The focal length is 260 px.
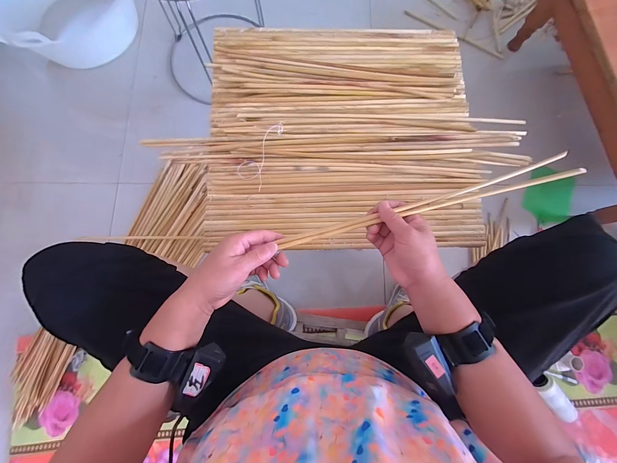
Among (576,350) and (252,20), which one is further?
(252,20)

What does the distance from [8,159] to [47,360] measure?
1.262 metres

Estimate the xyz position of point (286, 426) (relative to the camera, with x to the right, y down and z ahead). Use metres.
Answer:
(-0.020, 0.181, 0.243)

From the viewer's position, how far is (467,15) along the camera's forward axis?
0.924 meters

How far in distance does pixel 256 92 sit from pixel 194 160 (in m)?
0.171

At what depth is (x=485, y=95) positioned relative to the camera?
0.974 meters

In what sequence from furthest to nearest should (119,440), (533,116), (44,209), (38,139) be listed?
(38,139) → (533,116) → (44,209) → (119,440)

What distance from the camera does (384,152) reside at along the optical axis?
0.459m

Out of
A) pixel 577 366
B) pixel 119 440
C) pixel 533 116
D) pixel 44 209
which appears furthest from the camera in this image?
pixel 533 116

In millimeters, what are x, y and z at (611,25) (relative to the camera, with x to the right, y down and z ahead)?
(732, -497, 634)

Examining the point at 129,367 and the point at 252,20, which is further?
the point at 252,20

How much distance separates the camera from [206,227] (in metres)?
0.451

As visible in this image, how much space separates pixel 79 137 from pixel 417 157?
189.8 centimetres

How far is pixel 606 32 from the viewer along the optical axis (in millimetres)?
635

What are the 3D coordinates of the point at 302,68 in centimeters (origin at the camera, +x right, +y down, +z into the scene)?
(-1.1, -30.9, 49.7)

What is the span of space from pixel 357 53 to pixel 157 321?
0.563 meters

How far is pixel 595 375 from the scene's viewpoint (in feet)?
2.265

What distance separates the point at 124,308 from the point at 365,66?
57.8 centimetres

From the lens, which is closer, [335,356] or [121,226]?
[335,356]

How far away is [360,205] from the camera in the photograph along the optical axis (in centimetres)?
45.6

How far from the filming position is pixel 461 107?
485 millimetres

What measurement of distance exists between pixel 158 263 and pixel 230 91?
33.0 centimetres

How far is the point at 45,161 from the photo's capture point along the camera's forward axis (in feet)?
4.934
